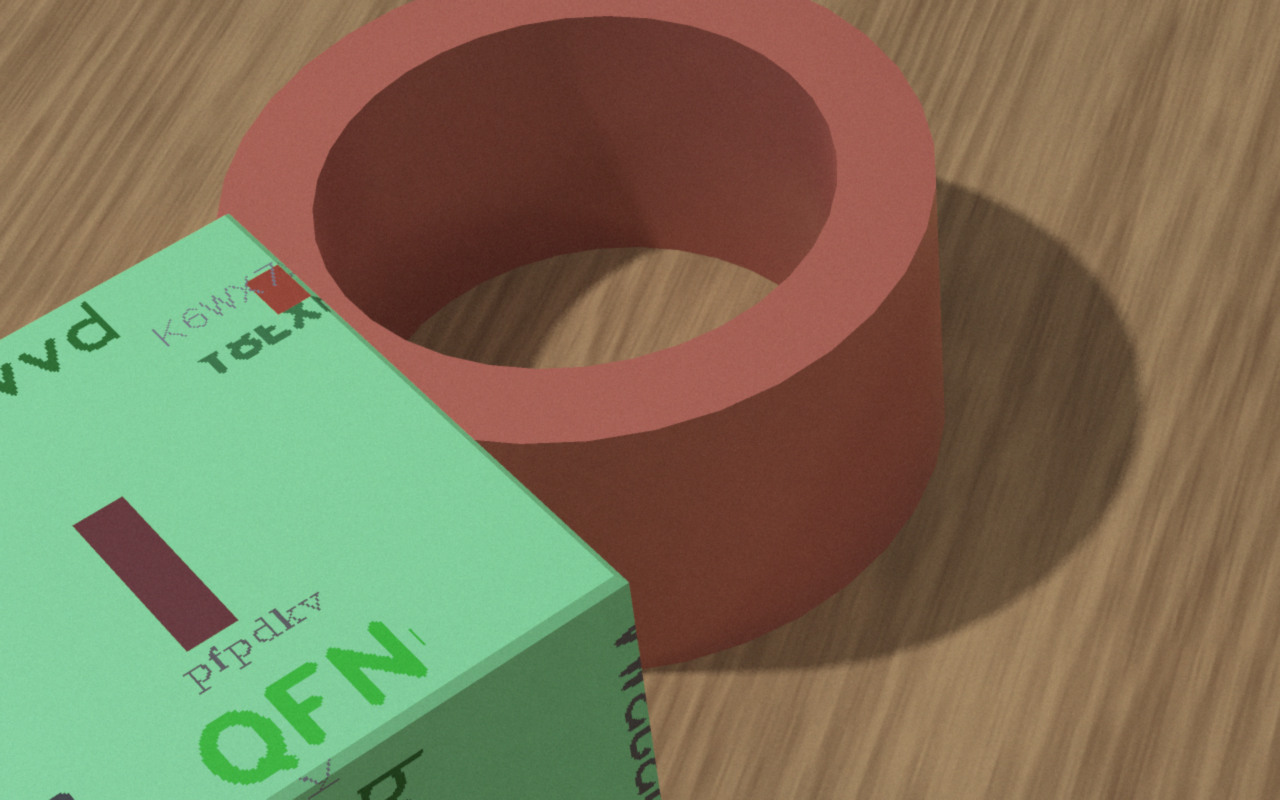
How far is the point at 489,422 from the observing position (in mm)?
414

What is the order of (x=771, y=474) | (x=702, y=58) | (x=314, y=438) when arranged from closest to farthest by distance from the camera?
(x=314, y=438) < (x=771, y=474) < (x=702, y=58)

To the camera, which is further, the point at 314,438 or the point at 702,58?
the point at 702,58

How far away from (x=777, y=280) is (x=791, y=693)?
0.084 meters

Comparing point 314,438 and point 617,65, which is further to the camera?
point 617,65

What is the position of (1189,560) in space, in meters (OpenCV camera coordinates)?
(0.079, 0.023, 0.448)

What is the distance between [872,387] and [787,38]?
63mm

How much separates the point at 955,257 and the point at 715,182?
4.1 centimetres

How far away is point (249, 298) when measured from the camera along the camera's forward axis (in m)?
0.278

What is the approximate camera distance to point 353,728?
0.242m

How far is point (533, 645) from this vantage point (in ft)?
0.811

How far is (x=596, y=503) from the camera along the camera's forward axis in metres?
0.418

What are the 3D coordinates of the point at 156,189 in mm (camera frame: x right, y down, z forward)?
(-82, -36, 528)

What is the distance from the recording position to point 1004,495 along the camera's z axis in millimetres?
460

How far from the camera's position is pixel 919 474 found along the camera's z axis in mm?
457

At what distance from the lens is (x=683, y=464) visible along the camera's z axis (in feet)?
1.364

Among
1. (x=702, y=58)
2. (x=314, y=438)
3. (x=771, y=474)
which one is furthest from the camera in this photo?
(x=702, y=58)

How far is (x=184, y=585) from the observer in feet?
0.834

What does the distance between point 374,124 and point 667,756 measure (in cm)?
10.7

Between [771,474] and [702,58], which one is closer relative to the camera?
[771,474]

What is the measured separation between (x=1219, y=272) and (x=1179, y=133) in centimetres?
3.4

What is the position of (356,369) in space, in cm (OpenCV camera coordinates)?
(-2.5, -0.3, 27.0)

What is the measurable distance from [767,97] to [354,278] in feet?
0.225
